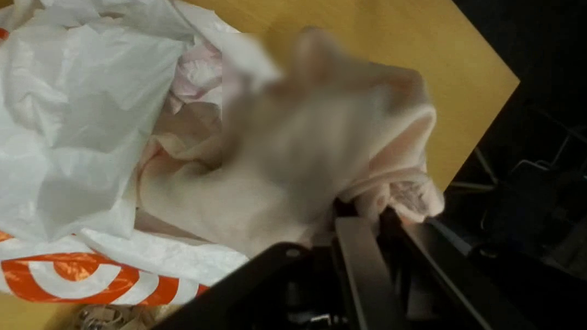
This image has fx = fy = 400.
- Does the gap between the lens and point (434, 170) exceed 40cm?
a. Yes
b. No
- a
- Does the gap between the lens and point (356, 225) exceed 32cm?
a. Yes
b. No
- b
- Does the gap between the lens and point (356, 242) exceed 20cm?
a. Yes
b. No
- b
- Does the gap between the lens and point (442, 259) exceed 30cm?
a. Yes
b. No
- b
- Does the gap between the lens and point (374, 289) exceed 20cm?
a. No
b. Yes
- a
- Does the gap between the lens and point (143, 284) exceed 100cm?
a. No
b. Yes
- a
